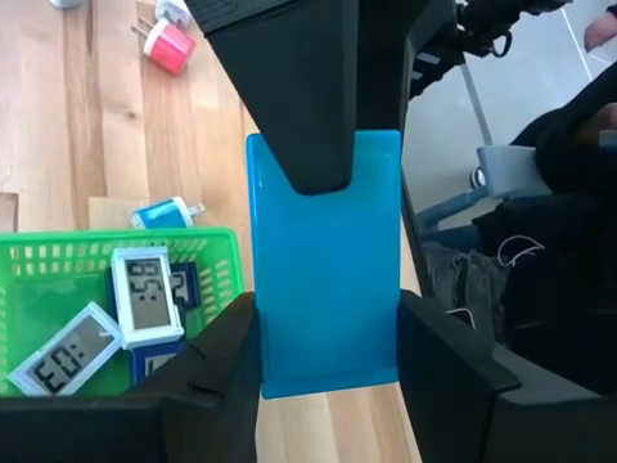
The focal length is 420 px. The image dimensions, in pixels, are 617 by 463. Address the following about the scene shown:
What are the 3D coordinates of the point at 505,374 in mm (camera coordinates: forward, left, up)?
(64, -30, -22)

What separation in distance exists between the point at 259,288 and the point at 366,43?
0.296 feet

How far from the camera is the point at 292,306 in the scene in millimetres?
91

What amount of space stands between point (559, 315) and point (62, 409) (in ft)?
2.848

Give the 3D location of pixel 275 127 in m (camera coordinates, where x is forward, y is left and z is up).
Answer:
(0.080, 0.006, 0.020)

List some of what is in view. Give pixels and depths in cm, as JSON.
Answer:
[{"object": "flat teal block", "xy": [325, 257], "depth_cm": 9.1}]

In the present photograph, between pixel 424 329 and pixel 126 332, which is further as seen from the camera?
pixel 126 332

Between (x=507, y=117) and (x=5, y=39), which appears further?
(x=507, y=117)

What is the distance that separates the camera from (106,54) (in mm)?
343

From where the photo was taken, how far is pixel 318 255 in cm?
9.0

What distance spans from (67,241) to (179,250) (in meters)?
0.074

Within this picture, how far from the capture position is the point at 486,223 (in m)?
1.013

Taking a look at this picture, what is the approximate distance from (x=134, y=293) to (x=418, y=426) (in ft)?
0.699

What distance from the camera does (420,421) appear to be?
3.29 inches

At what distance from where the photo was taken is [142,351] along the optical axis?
251 millimetres

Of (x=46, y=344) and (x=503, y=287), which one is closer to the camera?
(x=46, y=344)

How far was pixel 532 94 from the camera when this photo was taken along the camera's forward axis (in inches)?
104.37

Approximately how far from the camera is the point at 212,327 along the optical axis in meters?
0.082
